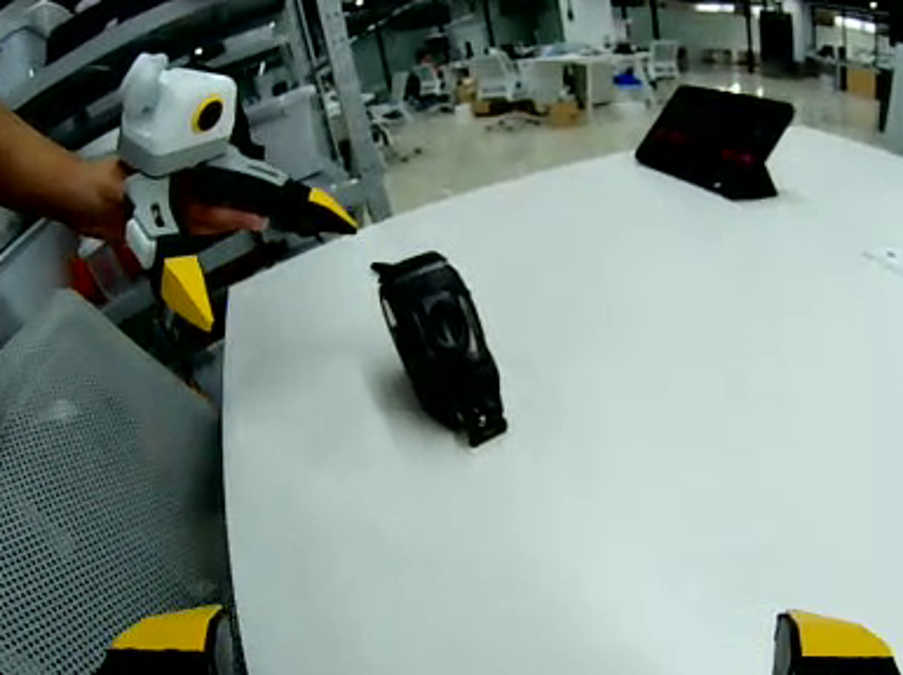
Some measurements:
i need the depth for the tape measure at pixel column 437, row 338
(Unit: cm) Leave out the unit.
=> 26.8
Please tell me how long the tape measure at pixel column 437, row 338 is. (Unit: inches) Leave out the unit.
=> 4.5
